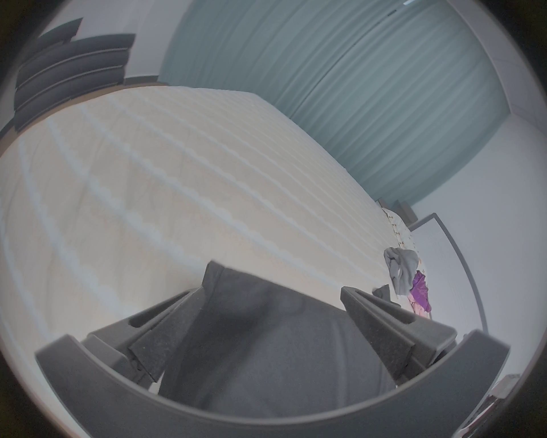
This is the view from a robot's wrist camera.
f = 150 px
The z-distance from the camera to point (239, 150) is 12.6 inches.
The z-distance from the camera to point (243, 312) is 5.7 inches.
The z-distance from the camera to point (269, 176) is 12.9 inches.
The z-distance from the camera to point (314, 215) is 13.8 inches.
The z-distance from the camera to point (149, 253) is 4.9 inches.
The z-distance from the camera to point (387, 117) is 36.7 inches.
